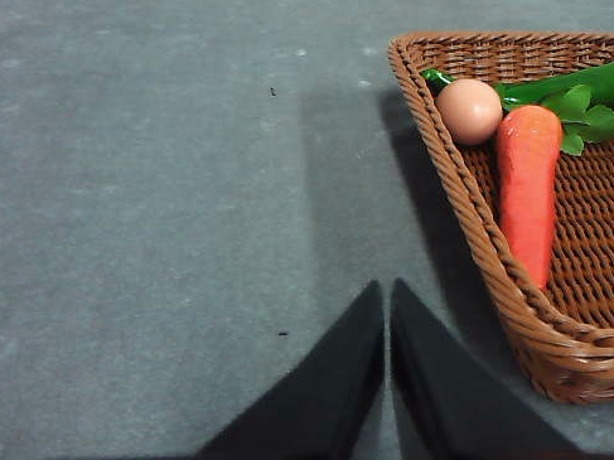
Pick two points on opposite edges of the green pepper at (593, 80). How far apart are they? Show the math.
Physical size ≈ 2.7 cm
Edge pixels: (591, 67), (598, 103)
Size in pixels = √((598 - 591)² + (103 - 67)²) = 37 px
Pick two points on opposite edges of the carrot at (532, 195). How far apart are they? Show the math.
Physical size ≈ 2.8 cm
Edge pixels: (501, 193), (554, 197)
Size in pixels = √((554 - 501)² + (197 - 193)²) = 53 px
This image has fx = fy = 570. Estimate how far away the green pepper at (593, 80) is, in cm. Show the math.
Depth = focal length · physical size / size in pixels = 570 · 2.7 / 37 = 41.6 cm
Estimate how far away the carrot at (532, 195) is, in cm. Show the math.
Depth = focal length · physical size / size in pixels = 570 · 2.8 / 53 = 30.1 cm
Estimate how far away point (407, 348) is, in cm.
9.2
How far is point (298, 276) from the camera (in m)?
0.295
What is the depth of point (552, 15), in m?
0.688
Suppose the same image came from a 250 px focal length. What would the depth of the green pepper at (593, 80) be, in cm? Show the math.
Depth = focal length · physical size / size in pixels = 250 · 2.7 / 37 = 18.2 cm
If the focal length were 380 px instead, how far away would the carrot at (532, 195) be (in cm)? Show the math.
Depth = focal length · physical size / size in pixels = 380 · 2.8 / 53 = 20.1 cm
